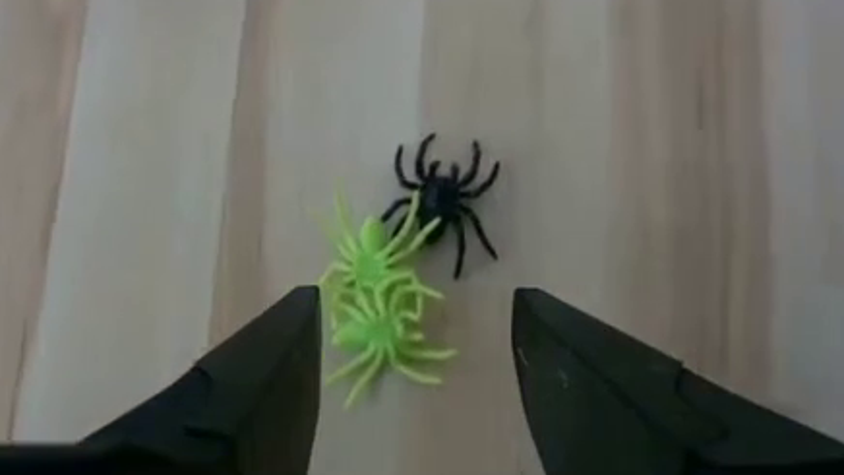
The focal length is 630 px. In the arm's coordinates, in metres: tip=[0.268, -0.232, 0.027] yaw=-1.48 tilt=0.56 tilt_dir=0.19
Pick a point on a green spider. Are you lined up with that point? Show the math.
Green spider: pixel (380, 332)
Where the gripper would land: (417, 319)
Error right in the image ≈ -0.008 m
Error up in the image ≈ -0.002 m
Image right, in the arm's axes = (cos(yaw), sin(yaw)) = (cos(-1.48), sin(-1.48)) = (0.091, -0.996)
Image up, in the arm's axes = (-sin(yaw), cos(yaw)) = (0.996, 0.091)
Move = error right × image right + error up × image up = -0.008 × (0.091, -0.996) + (-0.002) × (0.996, 0.091) = (-0.003, 0.008) m
Goal = tip + move = (0.268, -0.232) + (-0.003, 0.008) = (0.265, -0.224) m
Length of the move = √((-0.003)² + 0.008²) = 0.009 m
Lined up (within 0.02 m)? 0.009 < 0.02, so yes
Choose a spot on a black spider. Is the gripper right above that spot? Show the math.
Black spider: pixel (444, 189)
Where the gripper would land: (417, 319)
Error right in the image ≈ 0.007 m
Error up in the image ≈ 0.030 m
Image right, in the arm's axes = (cos(yaw), sin(yaw)) = (cos(-1.48), sin(-1.48)) = (0.091, -0.996)
Image up, in the arm's axes = (-sin(yaw), cos(yaw)) = (0.996, 0.091)
Move = error right × image right + error up × image up = 0.007 × (0.091, -0.996) + 0.030 × (0.996, 0.091) = (0.031, -0.004) m
Goal = tip + move = (0.268, -0.232) + (0.031, -0.004) = (0.299, -0.236) m
Length of the move = √(0.031² + (-0.004)²) = 0.031 m
Lined up (within 0.02 m)? 0.031 ≥ 0.02, so no
